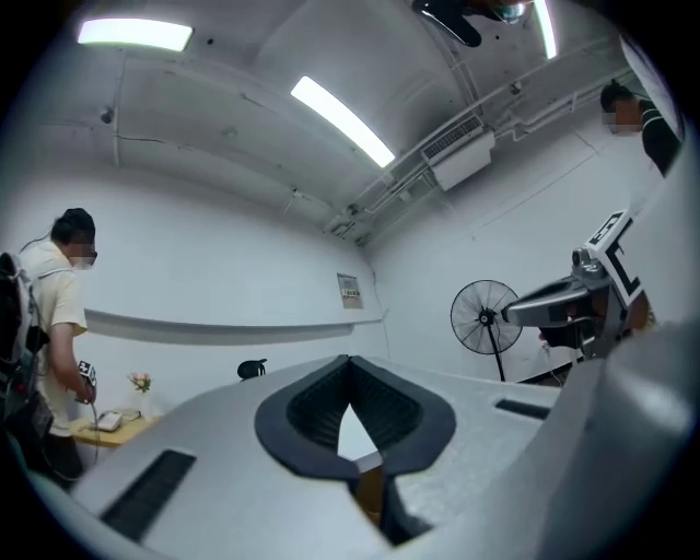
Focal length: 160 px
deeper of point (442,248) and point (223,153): point (442,248)
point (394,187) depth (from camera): 2.30 meters
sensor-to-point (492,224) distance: 1.81 meters
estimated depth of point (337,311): 2.22 meters
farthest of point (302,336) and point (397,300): point (397,300)
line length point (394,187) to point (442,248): 1.20 meters
